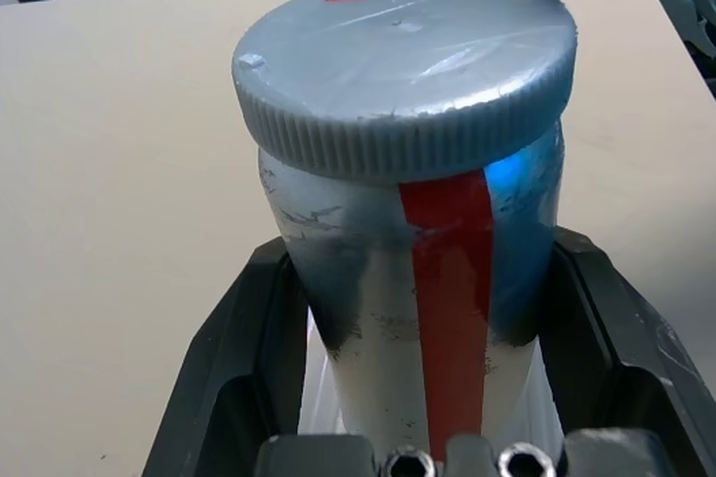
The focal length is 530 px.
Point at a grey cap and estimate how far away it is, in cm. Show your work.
Position in the image: (408, 75)
Endpoints: (240, 98), (574, 53)
Size in the image = √((574 - 240)² + (98 - 53)²) = 337 px
True size ≈ 5.4 cm
Distance = focal length × true size / size in the image = 530 × 5.4 / 337 = 8.5 cm
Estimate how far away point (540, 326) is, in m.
0.12
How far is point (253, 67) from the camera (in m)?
0.09
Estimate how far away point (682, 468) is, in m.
0.07
